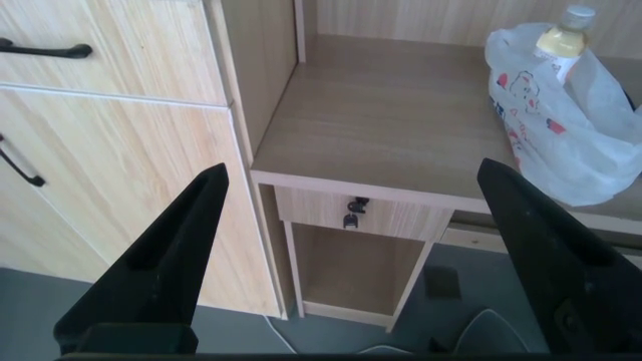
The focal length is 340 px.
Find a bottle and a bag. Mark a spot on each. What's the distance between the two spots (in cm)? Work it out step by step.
Bottle: at (563, 43), depth ≈ 48.3 cm
Bag: at (574, 123), depth ≈ 41.1 cm
Offset across the image ≈ 13.5 cm
Depth offset = 48.3 - 41.1 = 7.2 cm
Distance = sqrt(offset across the image^2 + depth offset^2) = sqrt(13.5^2 + 7.2^2) = 15.3 cm
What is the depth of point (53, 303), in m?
1.06
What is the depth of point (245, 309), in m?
0.91
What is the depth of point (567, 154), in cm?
42.3
